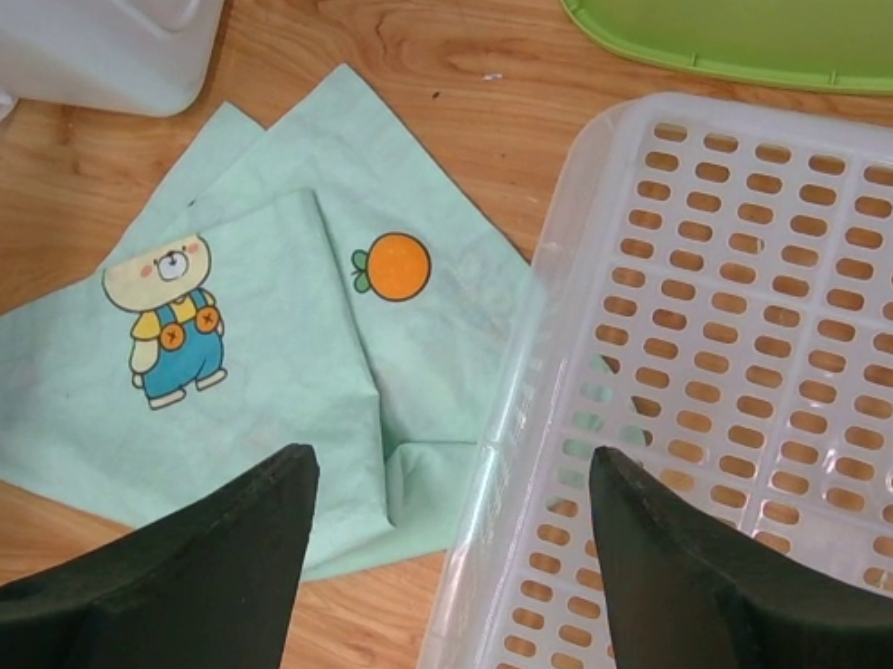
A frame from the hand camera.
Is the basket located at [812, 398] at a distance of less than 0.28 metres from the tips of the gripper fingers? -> yes
